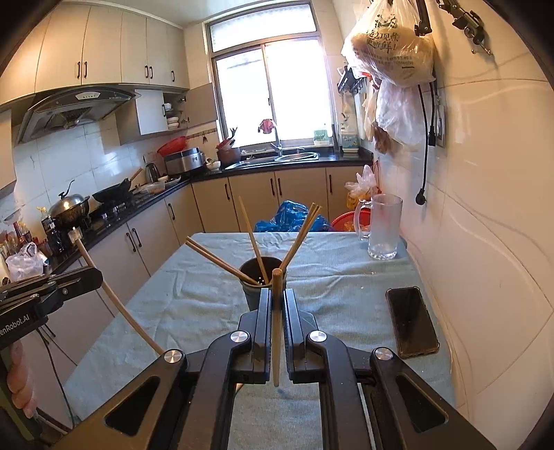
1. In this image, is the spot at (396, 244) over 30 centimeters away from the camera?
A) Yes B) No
A)
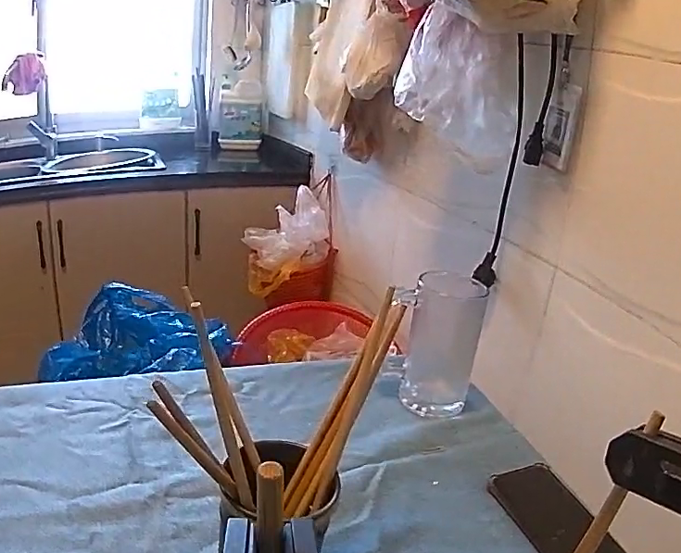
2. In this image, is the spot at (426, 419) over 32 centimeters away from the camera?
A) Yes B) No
A)
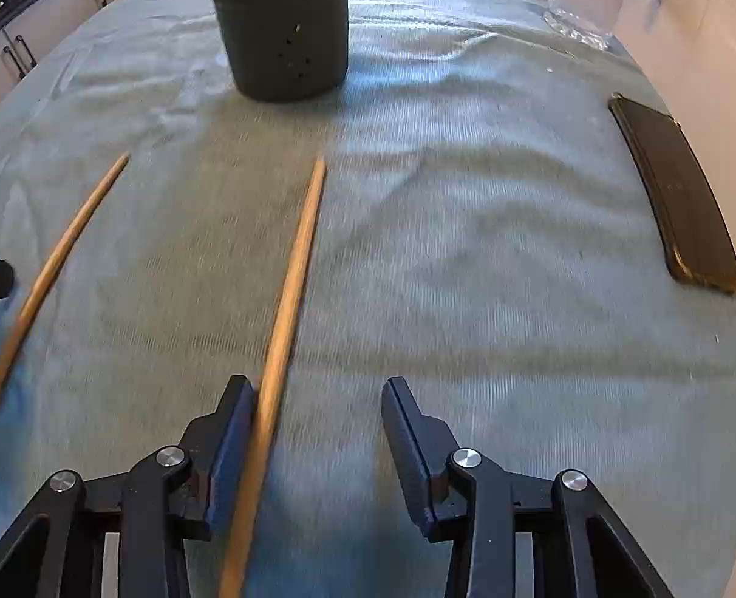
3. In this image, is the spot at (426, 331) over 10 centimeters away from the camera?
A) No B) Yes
B)
